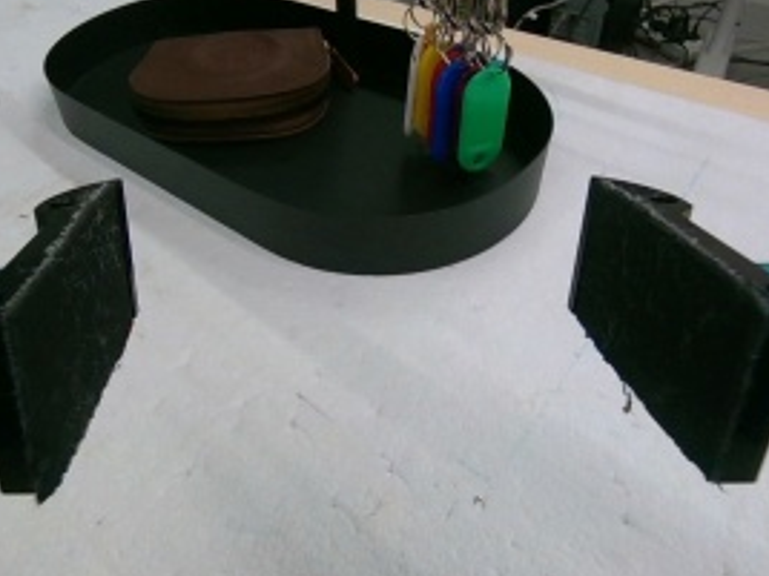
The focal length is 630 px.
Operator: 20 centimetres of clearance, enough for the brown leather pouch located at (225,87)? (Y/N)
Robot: Y.
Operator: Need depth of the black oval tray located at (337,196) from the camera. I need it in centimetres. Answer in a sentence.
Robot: The black oval tray located at (337,196) sits 28.7 centimetres from the camera.
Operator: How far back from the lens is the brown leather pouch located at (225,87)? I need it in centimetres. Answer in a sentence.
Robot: In camera coordinates, the brown leather pouch located at (225,87) has a depth of 31.8 centimetres.
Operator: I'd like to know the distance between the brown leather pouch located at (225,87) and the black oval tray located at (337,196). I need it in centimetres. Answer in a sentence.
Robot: The brown leather pouch located at (225,87) and the black oval tray located at (337,196) sit about 8.6 centimetres from each other.
